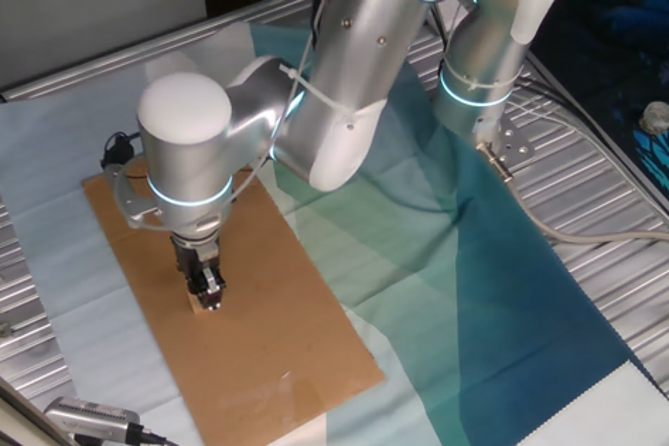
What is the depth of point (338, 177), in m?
0.731
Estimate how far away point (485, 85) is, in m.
1.047
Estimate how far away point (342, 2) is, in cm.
63.4
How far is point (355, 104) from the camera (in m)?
0.680
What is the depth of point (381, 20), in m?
0.626
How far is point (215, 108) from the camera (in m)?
0.646
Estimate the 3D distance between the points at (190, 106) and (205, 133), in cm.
3.5
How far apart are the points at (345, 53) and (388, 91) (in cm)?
7.1
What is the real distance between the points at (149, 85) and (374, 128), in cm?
24.6
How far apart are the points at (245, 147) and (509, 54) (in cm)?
49.6
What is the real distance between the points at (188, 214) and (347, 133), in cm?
21.6
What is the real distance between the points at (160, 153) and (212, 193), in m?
0.089
